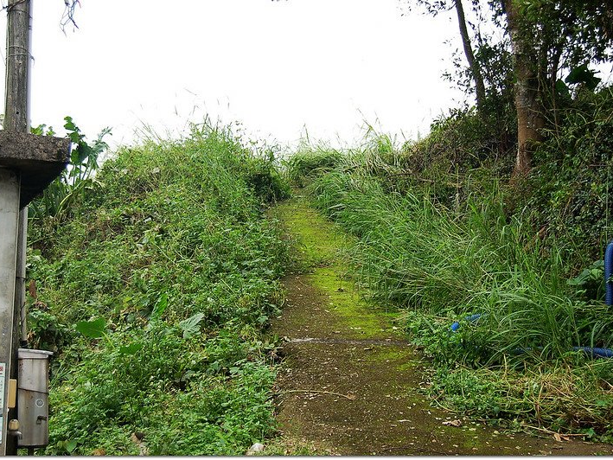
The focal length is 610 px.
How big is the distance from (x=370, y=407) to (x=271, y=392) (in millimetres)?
692

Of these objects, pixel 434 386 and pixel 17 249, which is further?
pixel 434 386

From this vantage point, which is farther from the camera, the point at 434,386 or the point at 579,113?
the point at 579,113

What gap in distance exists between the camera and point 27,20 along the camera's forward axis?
3.53 m

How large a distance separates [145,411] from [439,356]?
2.13m

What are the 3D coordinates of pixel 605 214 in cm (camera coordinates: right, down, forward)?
(252, -13, 517)

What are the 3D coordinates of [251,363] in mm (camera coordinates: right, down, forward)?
(-408, 984, 4464)

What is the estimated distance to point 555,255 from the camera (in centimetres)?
527

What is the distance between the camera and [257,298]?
5713 millimetres

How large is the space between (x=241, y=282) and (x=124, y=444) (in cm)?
256

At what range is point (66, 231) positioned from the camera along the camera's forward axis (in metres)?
8.59

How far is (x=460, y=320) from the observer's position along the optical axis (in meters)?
4.63

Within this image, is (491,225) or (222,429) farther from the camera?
(491,225)

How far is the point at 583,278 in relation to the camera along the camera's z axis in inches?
190

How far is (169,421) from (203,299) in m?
1.92

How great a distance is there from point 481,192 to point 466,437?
426 centimetres

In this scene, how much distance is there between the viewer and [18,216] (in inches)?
107

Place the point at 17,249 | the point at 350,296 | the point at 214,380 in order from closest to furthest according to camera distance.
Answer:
the point at 17,249
the point at 214,380
the point at 350,296

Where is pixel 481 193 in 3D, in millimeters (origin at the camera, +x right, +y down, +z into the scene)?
(2051, -432, 7183)

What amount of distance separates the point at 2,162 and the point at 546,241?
4.69 meters

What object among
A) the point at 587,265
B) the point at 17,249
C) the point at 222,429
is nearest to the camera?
the point at 17,249

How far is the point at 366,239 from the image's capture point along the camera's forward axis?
24.2 feet

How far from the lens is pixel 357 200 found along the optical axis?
863cm
